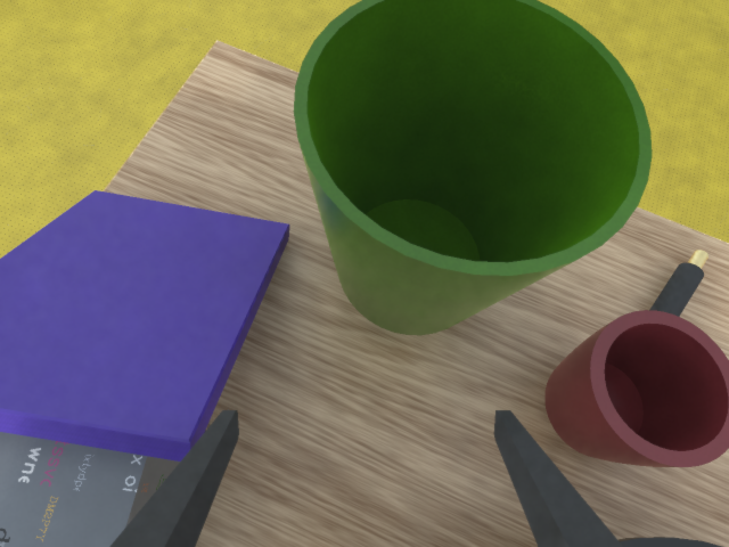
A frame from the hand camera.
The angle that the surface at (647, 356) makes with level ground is 84 degrees.
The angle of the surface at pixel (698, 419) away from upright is 3 degrees.
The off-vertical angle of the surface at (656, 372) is 6 degrees.
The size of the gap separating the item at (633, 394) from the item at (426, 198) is 2.7cm.
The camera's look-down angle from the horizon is 67 degrees.
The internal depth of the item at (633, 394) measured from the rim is 3.7cm.
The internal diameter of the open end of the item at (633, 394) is 3.7cm.
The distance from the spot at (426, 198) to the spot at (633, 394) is 10.7cm.
